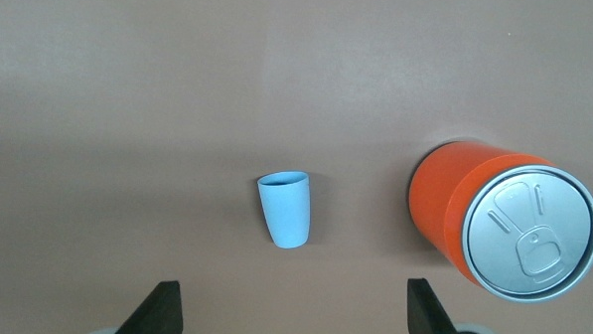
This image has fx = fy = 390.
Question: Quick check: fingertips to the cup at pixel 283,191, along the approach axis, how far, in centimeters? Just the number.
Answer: 39.5

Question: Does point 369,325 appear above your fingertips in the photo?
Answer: no

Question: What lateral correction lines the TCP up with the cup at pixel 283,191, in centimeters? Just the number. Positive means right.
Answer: -3.9

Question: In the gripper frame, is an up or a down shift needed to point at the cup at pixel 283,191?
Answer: down

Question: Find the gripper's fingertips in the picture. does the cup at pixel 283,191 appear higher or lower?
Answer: higher

